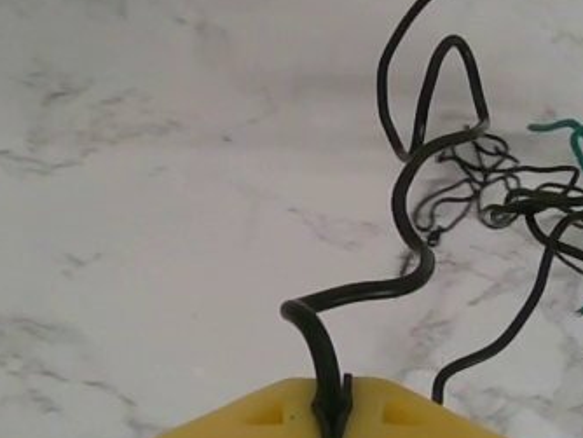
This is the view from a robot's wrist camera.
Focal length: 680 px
Input: Find the distance between the point at 313,255 and the camera.
Output: 269mm.
Input: Can you tell how far the point at 234,44 is from the camera?
Output: 265mm.
Input: Let me know the depth of the point at 360,328.
Output: 271mm.
Input: The point at 330,100 is how far from the camera?
Output: 271mm.
Input: Give me the range from the camera to the point at 267,238.
Output: 266mm.
